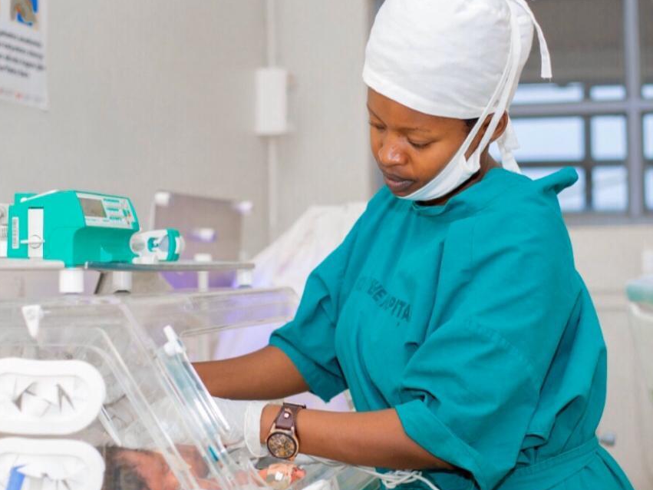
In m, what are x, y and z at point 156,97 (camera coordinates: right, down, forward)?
(-0.56, -0.48, 3.00)

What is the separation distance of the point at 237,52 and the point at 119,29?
1.22 m

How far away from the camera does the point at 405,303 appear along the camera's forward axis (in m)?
1.31

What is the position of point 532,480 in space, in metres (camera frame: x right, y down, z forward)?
(0.28, 0.33, 1.28)

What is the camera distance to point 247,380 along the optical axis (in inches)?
60.5

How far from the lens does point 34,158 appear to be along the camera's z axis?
2.25m

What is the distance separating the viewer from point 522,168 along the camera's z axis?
432cm

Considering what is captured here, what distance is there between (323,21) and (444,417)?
3519mm

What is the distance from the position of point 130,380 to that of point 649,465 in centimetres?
333

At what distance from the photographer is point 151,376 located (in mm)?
1122

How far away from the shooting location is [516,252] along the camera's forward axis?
1.19 metres

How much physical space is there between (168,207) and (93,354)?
1.16 metres

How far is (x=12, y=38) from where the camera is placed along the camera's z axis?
2179 millimetres

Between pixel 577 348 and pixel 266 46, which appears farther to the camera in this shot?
pixel 266 46

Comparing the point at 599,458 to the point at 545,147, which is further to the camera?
the point at 545,147

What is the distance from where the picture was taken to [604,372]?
1341mm

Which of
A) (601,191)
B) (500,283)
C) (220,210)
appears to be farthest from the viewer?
(601,191)

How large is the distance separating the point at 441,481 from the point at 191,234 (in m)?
1.26

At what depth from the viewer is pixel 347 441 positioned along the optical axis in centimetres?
120

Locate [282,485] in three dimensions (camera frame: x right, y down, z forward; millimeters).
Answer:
(-57, 314, 1204)

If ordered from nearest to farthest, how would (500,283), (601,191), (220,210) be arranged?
(500,283) < (220,210) < (601,191)

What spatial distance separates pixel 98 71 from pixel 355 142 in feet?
6.33

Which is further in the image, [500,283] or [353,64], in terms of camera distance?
[353,64]
